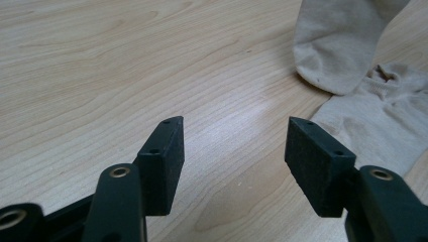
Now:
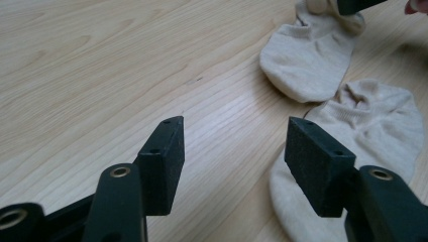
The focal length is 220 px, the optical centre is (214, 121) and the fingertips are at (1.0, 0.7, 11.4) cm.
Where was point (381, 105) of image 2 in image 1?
[409, 84]
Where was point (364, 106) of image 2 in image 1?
[394, 82]
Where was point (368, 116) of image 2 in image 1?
[397, 91]
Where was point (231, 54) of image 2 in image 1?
[276, 36]
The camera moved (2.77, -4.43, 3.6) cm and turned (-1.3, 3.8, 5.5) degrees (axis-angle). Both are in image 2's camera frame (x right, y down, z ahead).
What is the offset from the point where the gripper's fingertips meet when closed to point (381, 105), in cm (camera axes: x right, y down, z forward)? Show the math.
Match in image 1: (409, 84)
Lens distortion: small
Without the rotation = (409, 84) rotated by (1.3, -3.8, -5.5) degrees = (381, 64)
Parallax in y = 64 - 105 = -41 px
Pixels from centre = 64 - 121 = -57 px
Depth = (focal length * move down - pixels from centre * move ahead) / parallax = (220 * (-4.43) - (-57) * 3.6) / (-41) = (-974.6 - (-205.2)) / (-41) = -769.4 / (-41) = 18.8 cm
Right of the camera = (x - centre x) * depth / focal length = (381 - 214) * 18.8 / 220 = 14.3 cm
Down from the camera = (y - centre y) * depth / focal length = (105 - 121) * 18.8 / 220 = -1.4 cm
Offset = (right, down, depth) - fingertips = (14.3, -1.4, 18.8) - (1.0, 0.7, 11.4) = (13.3, -2.1, 7.4) cm
Between the fingers? no
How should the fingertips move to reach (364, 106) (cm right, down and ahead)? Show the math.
Match in image 1: (394, 82)
Lens distortion: small
Without the rotation = (394, 82) rotated by (1.3, -3.8, -5.5) degrees = (367, 63)
Parallax in y = 63 - 106 = -43 px
Pixels from centre = 63 - 121 = -58 px
Depth = (focal length * move down - pixels from centre * move ahead) / parallax = (220 * (-4.43) - (-58) * 3.6) / (-43) = (-974.6 - (-208.8)) / (-43) = -765.8 / (-43) = 17.8 cm
Right of the camera ≈ 12.3 cm
Down from the camera ≈ -1.2 cm
Offset = (right, down, depth) - fingertips = (12.3, -1.2, 17.8) - (1.0, 0.7, 11.4) = (11.3, -1.9, 6.4) cm
Between the fingers? no
